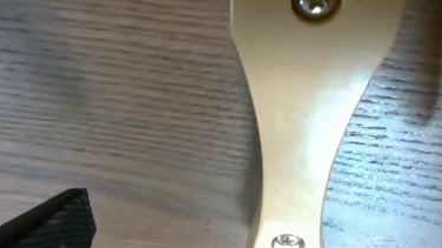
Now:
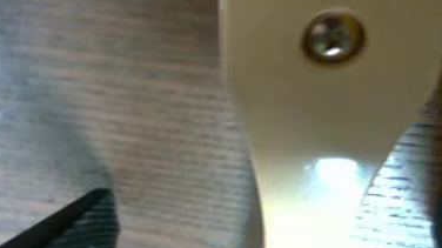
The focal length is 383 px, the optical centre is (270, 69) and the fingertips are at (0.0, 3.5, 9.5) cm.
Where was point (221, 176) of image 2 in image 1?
[226, 127]
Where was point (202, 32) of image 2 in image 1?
out of view
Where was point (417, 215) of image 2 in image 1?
[393, 161]
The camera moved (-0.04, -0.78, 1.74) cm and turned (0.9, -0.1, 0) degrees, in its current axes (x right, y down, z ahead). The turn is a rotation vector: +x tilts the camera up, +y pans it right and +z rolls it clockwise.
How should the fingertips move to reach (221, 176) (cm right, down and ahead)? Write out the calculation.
Same point in image 1: (226, 127)
Lens distortion: small
With the camera's turn undone = (226, 127) rotated by (-0.9, 0.1, 0) degrees = (227, 133)
Disparity in y = 133 - 176 = -43 px
Pixels from centre = 133 - 69 = 64 px
Depth = (focal length · move down - pixels from centre · move ahead) / disparity = (383 · (-0.78) - 64 · 1.74) / (-43) = (-298.74 - 111.36) / (-43) = -410.1 / (-43) = 9.5 cm
Right of the camera = (x - centre x) · depth / focal length = (221 - 270) · 9.5 / 383 = -1.2 cm
Down from the camera = (y - centre y) · depth / focal length = (176 - 69) · 9.5 / 383 = 2.7 cm
From the fingertips = (right, down, depth) - fingertips = (-1.2, 2.7, 9.5) - (0.0, 3.5, 9.5) = (-1.2, -0.8, 0.0) cm
If I closed now, would that point be between the fingertips? yes
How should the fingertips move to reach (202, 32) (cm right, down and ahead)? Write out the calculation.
Same point in image 1: out of view, so can't triangulate
Depth ≈ 7.5 cm
Right of the camera = (x - centre x) · depth / focal length = (202 - 270) · 7.5 / 383 = -1.3 cm
Down from the camera = (y - centre y) · depth / focal length = (32 - 69) · 7.5 / 383 = -0.7 cm
From the fingertips = (right, down, depth) - fingertips = (-1.3, -0.7, 7.5) - (0.0, 3.5, 9.5) = (-1.3, -4.2, -2.0) cm
If I closed now, would that point be between the fingertips? no
